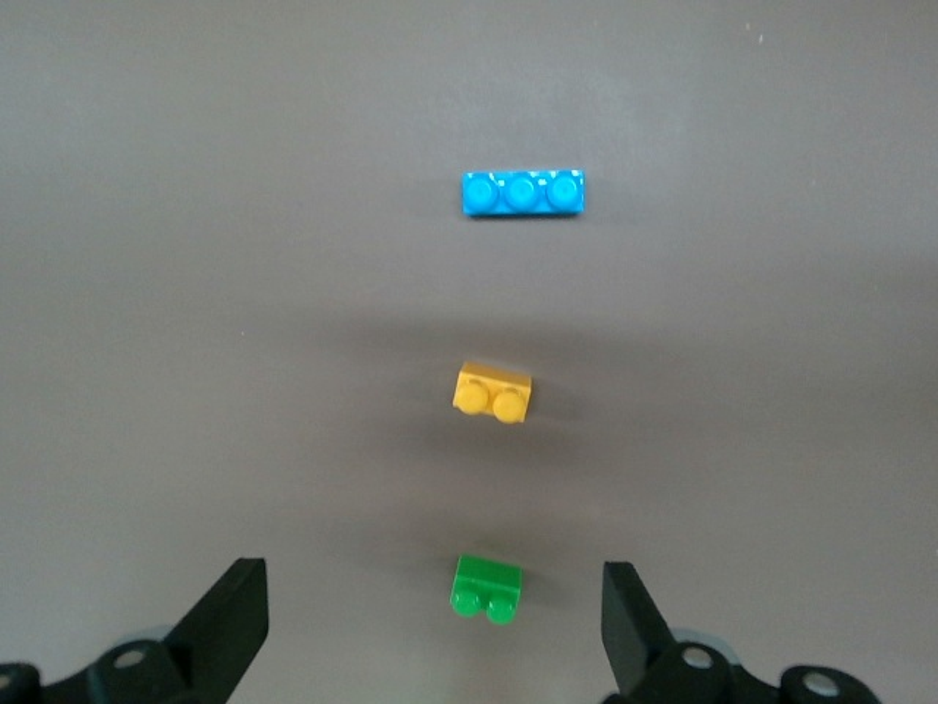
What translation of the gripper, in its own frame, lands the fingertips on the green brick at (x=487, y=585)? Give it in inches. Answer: right: 0.9 inches / down: 7.1 inches / forward: 13.7 inches
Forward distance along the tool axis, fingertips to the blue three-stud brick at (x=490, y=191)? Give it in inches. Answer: 10.9 inches
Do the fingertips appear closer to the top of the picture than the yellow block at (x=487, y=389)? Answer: no
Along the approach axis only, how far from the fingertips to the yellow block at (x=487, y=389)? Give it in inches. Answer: 12.5 inches
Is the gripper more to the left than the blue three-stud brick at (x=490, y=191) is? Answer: yes
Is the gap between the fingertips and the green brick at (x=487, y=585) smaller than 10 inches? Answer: no
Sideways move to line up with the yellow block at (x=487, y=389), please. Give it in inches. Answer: right: 0.8 inches
